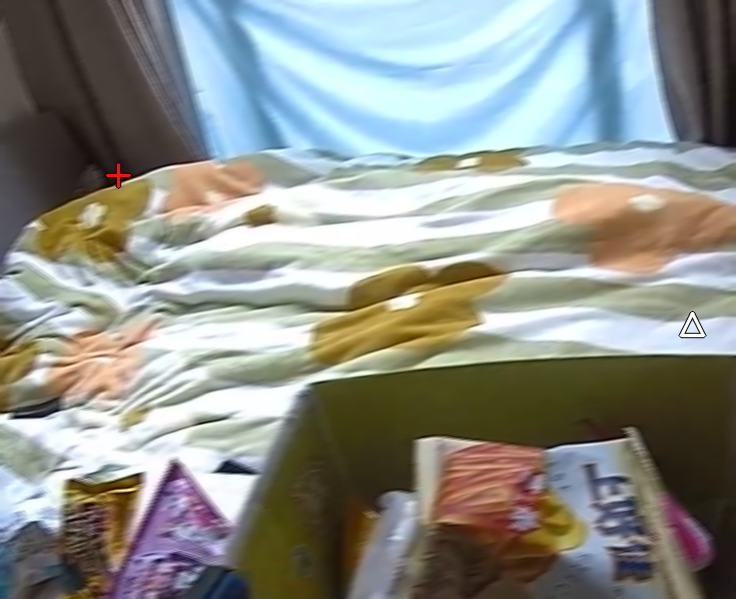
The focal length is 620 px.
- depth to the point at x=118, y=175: 67.7 in
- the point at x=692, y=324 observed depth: 28.4 in
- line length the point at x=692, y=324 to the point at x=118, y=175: 63.1 in
